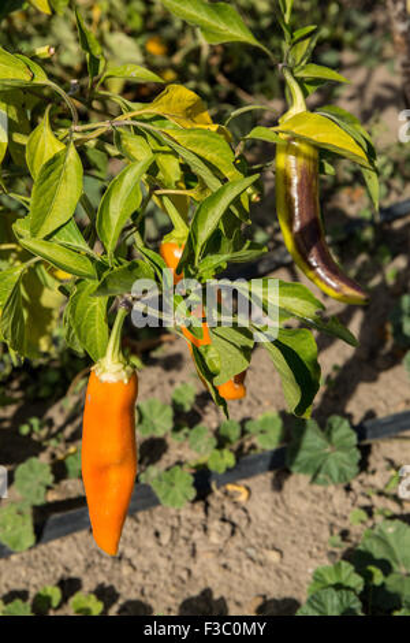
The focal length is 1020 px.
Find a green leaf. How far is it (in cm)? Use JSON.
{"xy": [324, 136], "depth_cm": 64.7}
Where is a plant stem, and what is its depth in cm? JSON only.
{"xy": [116, 338], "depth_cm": 64.9}
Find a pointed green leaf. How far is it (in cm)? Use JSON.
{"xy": [56, 192], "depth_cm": 62.0}
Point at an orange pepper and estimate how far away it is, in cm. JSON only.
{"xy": [110, 445], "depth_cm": 65.8}
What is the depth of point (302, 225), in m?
0.708
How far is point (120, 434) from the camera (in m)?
0.658
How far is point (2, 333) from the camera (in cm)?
65.7
